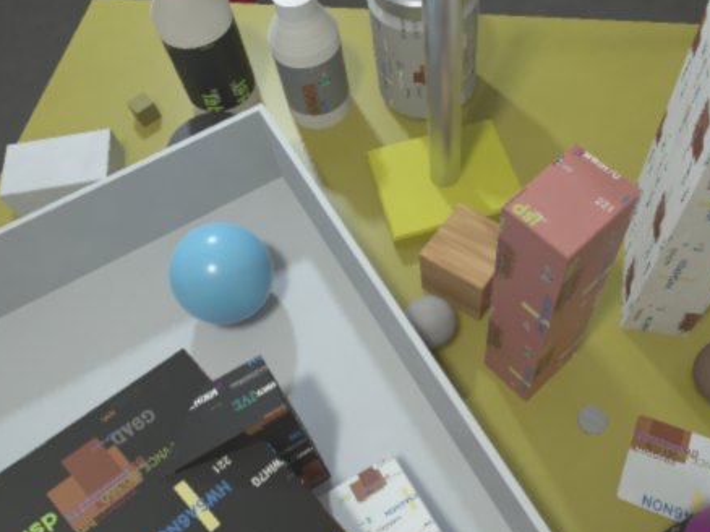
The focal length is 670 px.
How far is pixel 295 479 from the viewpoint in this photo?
1.078 feet

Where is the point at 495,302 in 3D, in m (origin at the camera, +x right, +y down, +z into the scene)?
(0.074, 0.019, 0.348)

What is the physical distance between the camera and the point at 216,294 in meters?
0.41

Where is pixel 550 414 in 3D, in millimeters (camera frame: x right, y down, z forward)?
(121, 92, 406)

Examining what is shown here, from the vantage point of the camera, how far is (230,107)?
0.55 m

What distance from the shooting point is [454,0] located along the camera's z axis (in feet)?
1.15

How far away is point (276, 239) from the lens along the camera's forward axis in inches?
19.46

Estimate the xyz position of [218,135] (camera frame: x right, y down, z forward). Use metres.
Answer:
(-0.092, -0.087, 0.461)

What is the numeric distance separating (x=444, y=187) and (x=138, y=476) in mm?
282

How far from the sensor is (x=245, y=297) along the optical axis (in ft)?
1.39

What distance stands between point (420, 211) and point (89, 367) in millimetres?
250

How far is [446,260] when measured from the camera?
417 millimetres

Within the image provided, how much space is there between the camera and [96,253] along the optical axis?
0.49 m

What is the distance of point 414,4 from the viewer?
0.45m
